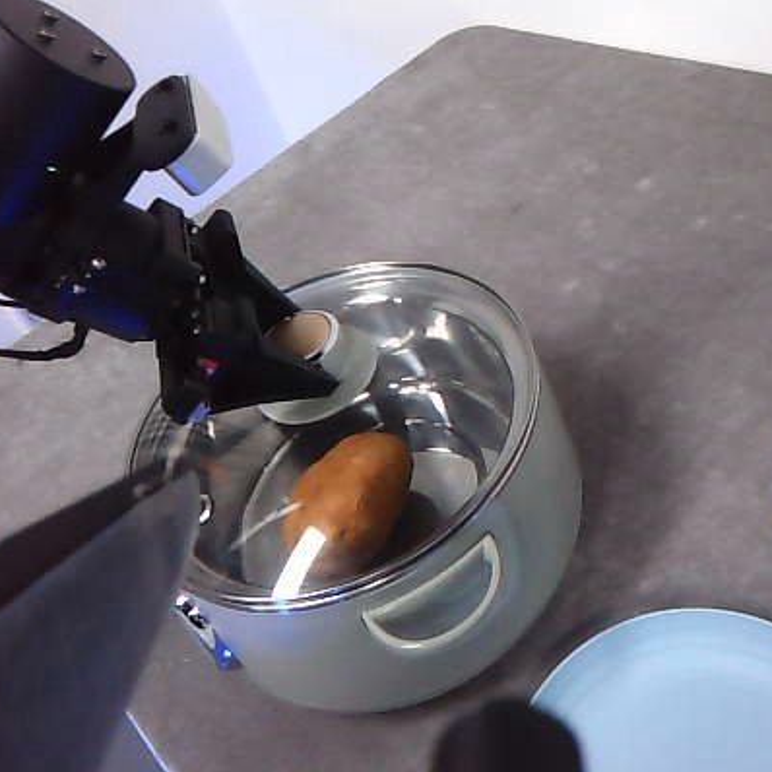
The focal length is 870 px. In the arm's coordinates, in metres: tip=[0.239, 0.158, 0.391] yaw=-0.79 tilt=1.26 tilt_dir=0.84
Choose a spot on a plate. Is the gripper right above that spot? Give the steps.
Plate: pixel (679, 691)
Going straight down, the gripper lands: below the image
Error right in the image ≈ 0.035 m
Error up in the image ≈ 0.144 m
Image right, in the arm's axes = (cos(yaw), sin(yaw)) = (cos(-0.79), sin(-0.79)) = (0.704, -0.710)
Image up, in the arm's axes = (-sin(yaw), cos(yaw)) = (0.710, 0.704)
Move = error right * image right + error up * image up = 0.035 * (0.704, -0.710) + 0.144 * (0.710, 0.704) = (0.127, 0.077) m
New position = tip + move = (0.239, 0.158) + (0.127, 0.077) = (0.366, 0.235) m
Length of the move = sqrt(0.127^2 + 0.077^2) = 0.149 m
Lined up (within 0.02 m)? 0.149 >= 0.02, so no
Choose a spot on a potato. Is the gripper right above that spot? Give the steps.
Potato: pixel (352, 493)
Going straight down, the gripper lands: below the image
Error right in the image ≈ -0.130 m
Error up in the image ≈ 0.226 m
Image right, in the arm's axes = (cos(yaw), sin(yaw)) = (cos(-0.79), sin(-0.79)) = (0.704, -0.710)
Image up, in the arm's axes = (-sin(yaw), cos(yaw)) = (0.710, 0.704)
Move = error right * image right + error up * image up = -0.130 * (0.704, -0.710) + 0.226 * (0.710, 0.704) = (0.069, 0.251) m
New position = tip + move = (0.239, 0.158) + (0.069, 0.251) = (0.308, 0.409) m
Length of the move = sqrt(0.069^2 + 0.251^2) = 0.260 m
Lined up (within 0.02 m)? 0.260 >= 0.02, so no
